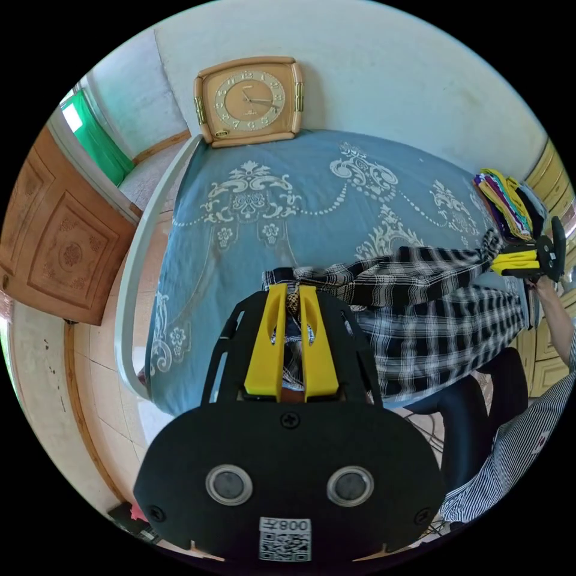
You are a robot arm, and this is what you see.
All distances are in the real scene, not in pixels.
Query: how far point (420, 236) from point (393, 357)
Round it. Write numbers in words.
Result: Thirty-two centimetres.
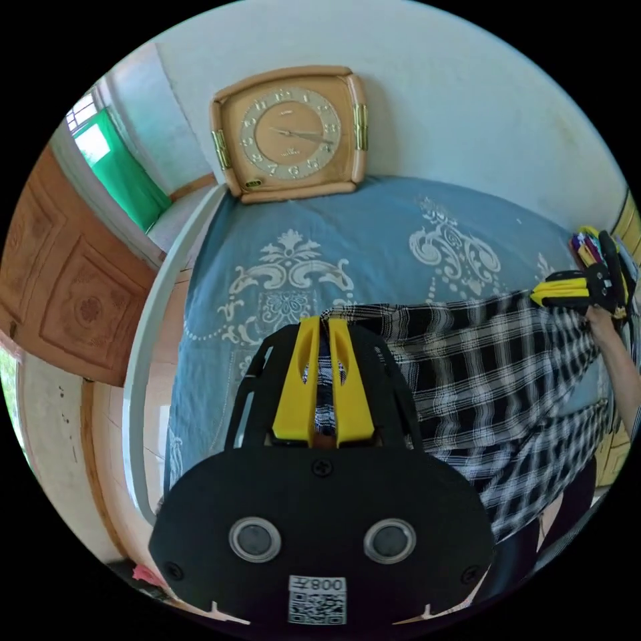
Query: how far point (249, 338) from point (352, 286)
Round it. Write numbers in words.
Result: Nineteen centimetres.
